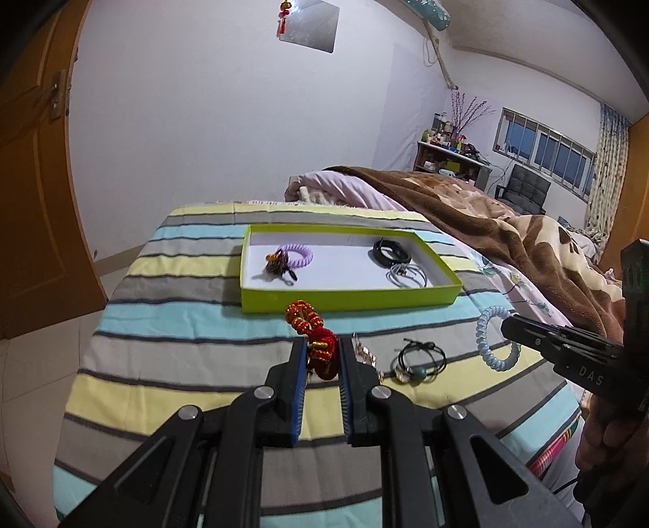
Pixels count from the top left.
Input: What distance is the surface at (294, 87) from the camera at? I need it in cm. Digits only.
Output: 112.3
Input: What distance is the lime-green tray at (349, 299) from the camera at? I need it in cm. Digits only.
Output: 26.3
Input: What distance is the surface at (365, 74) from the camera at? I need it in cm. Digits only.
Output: 131.3
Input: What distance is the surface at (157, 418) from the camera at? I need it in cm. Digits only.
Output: 14.2
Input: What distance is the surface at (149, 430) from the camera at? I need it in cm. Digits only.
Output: 13.1
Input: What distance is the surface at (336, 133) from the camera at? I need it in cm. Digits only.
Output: 149.9
